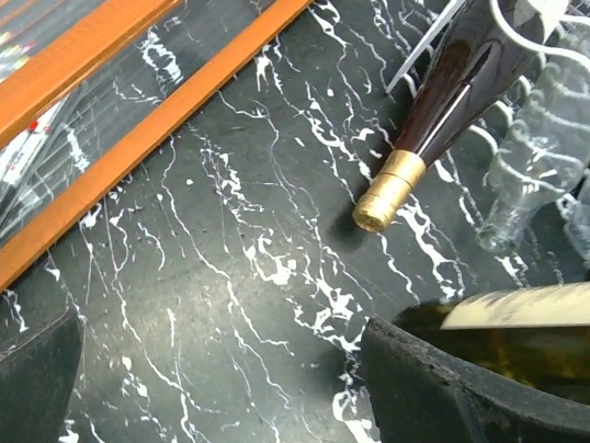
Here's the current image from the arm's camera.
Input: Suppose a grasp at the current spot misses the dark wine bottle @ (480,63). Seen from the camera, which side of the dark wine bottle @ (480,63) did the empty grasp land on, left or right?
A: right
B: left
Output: B
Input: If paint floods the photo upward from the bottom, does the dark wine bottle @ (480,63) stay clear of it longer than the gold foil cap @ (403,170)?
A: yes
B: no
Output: A
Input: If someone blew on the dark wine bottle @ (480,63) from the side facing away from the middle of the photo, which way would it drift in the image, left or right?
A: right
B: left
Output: B
